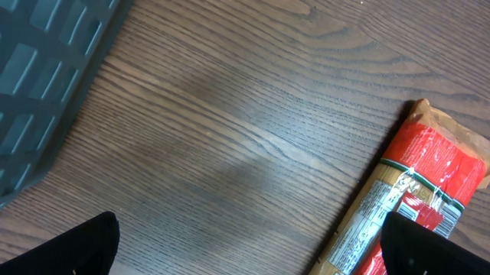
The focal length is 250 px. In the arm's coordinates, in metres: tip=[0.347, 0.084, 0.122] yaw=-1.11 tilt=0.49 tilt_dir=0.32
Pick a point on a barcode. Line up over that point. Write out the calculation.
Barcode: at (449, 212)
Going straight down, the gripper lands at: (234, 178)
Offset right in the image ≈ 0.181 m
Offset up in the image ≈ -0.025 m
Image right, in the arm's axes = (cos(yaw), sin(yaw)) = (cos(-1.11), sin(-1.11)) = (0.445, -0.896)
Image up, in the arm's axes = (-sin(yaw), cos(yaw)) = (0.896, 0.445)
Move = offset right · image right + offset up · image up = 0.181 · (0.445, -0.896) + (-0.025) · (0.896, 0.445) = (0.058, -0.173) m
Goal = tip + move = (0.347, 0.084) + (0.058, -0.173) = (0.405, -0.089) m
Length of the move = √(0.058² + (-0.173)²) = 0.182 m
Lined up before the move (within 0.02 m)? 0.182 ≥ 0.02, so no
